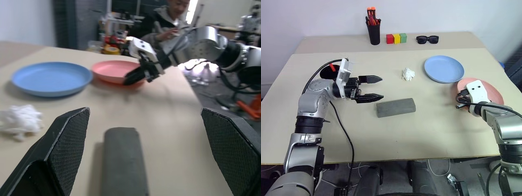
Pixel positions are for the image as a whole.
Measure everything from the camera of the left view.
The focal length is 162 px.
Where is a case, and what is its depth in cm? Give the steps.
Position in the image: (122, 163)
Edge pixels: (102, 161), (144, 161)
Span in the image = 144 - 102 = 42 px
Physical span: about 5.8 cm
Depth = focal length * physical span / span in the image = 162 * 5.8 / 42 = 22.4 cm
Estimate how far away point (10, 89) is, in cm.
38.4
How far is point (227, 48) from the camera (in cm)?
36.5
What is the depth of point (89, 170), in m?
0.231
